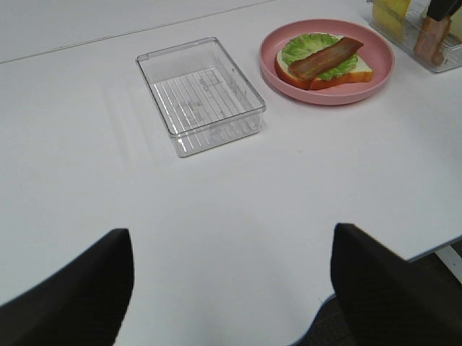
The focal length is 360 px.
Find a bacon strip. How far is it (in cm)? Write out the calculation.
Position in the image: (305, 68)
Opposite edges: (295, 75), (362, 42)
Apparent size = sqrt((362 - 295)^2 + (75 - 42)^2) = 75 px
Real size: about 12.3 cm
Distance = focal length * real size / apparent size = 360 * 12.3 / 75 = 59.0 cm
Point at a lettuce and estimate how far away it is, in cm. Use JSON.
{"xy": [305, 45], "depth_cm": 58.8}
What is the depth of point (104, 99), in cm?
55.7
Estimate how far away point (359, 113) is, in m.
0.52
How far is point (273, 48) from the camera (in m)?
0.61
